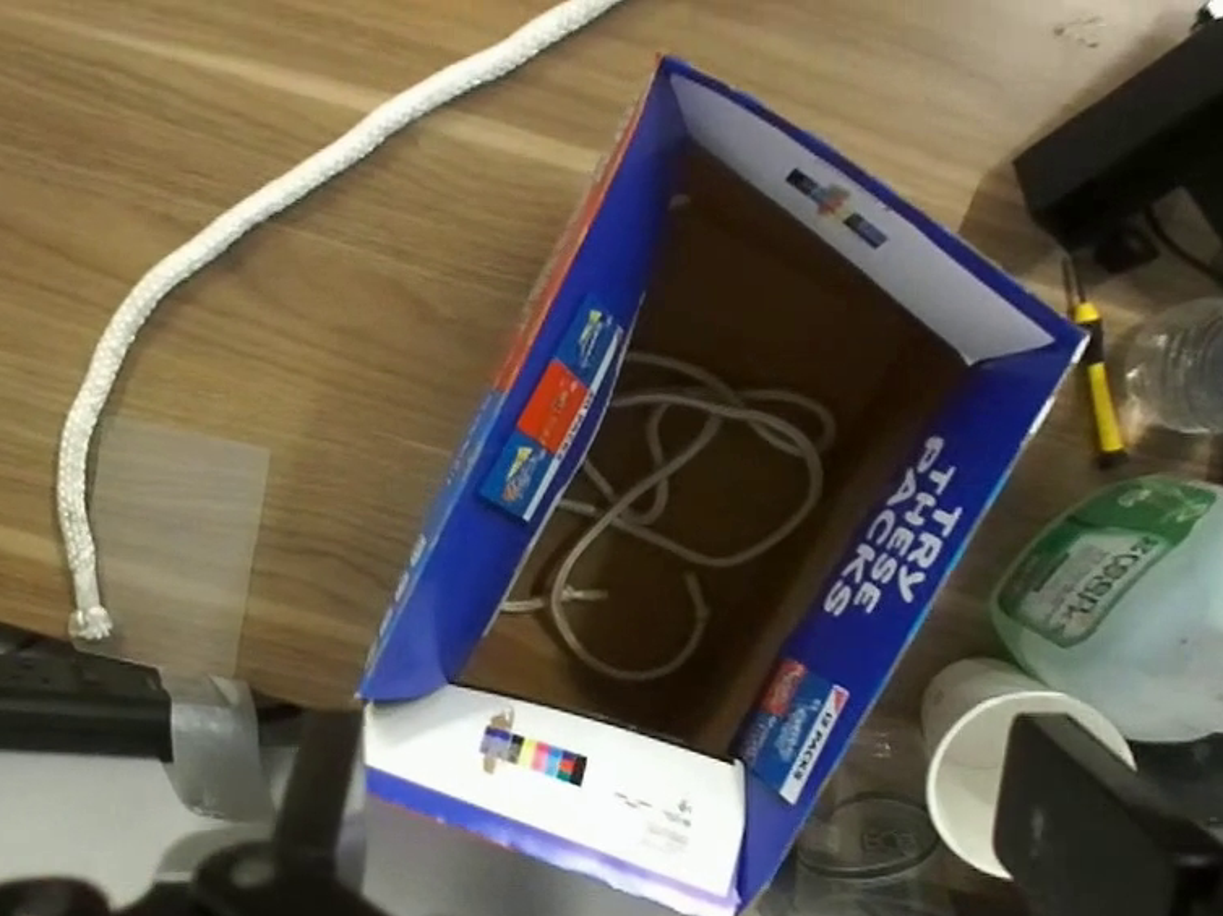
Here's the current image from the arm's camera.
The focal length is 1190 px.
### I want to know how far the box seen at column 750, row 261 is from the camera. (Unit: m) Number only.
0.601

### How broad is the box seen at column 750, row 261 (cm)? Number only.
16.9

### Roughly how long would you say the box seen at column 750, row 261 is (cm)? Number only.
26.0

